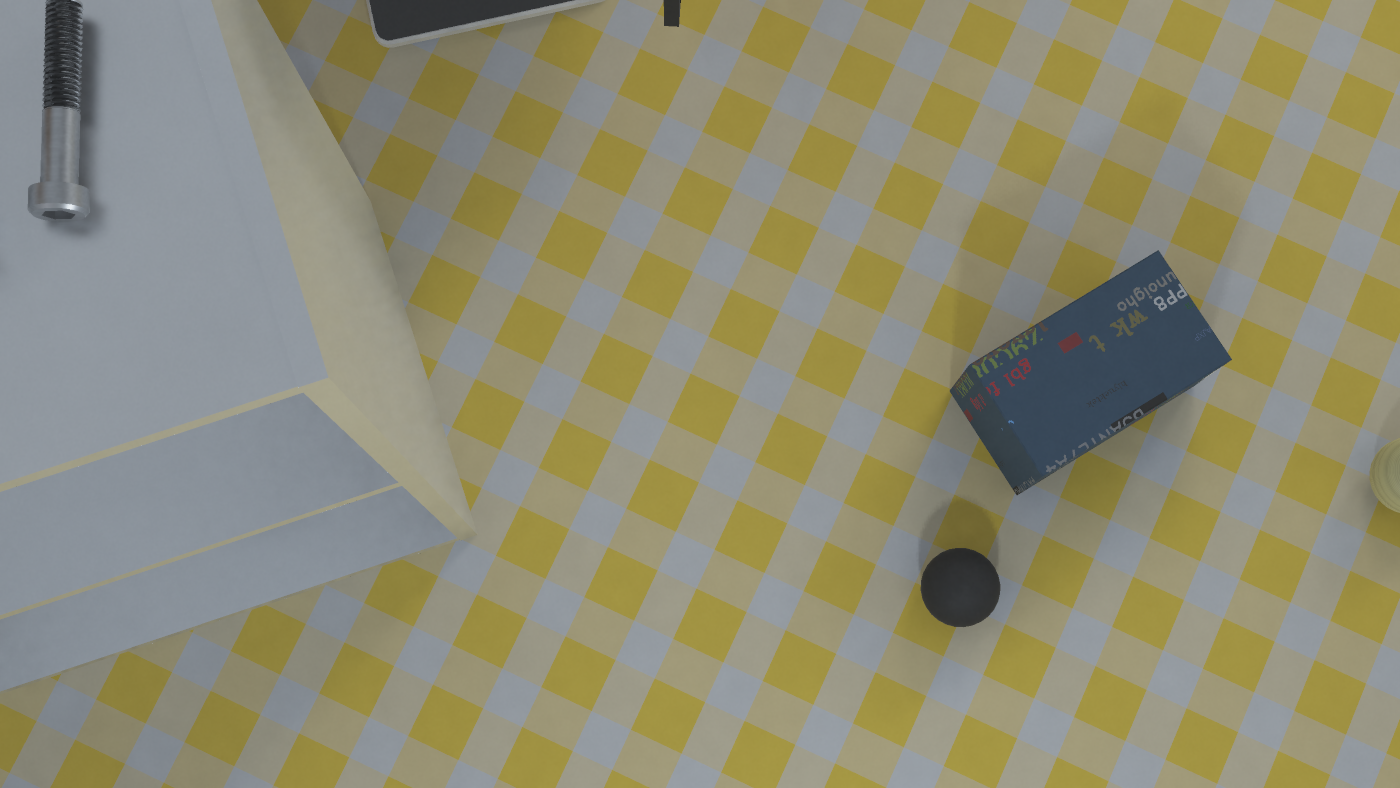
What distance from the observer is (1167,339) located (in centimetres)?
99.0

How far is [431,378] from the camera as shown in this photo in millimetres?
1060

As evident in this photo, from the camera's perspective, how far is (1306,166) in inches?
42.85

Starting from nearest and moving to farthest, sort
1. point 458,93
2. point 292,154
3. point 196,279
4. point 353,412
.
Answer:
1. point 196,279
2. point 353,412
3. point 292,154
4. point 458,93

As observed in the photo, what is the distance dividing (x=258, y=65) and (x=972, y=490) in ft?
1.649

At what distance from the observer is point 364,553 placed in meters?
1.031

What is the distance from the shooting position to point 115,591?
1026 mm

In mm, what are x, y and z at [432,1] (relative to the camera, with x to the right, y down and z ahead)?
(-155, -228, 1092)

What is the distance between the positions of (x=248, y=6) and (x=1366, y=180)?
0.662m

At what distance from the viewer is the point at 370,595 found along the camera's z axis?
40.82 inches

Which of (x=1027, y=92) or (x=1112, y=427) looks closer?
(x=1112, y=427)

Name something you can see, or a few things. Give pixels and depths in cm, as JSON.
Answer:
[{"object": "ball", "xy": [960, 587], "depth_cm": 99.9}, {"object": "bolt", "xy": [61, 118], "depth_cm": 59.9}]

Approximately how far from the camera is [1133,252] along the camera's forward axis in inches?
42.43

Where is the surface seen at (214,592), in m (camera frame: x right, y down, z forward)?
(-0.265, 0.108, 1.026)

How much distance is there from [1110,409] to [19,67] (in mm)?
582

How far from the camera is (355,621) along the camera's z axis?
1.034m

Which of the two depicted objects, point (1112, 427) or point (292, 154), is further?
point (1112, 427)

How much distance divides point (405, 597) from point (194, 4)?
1.575ft
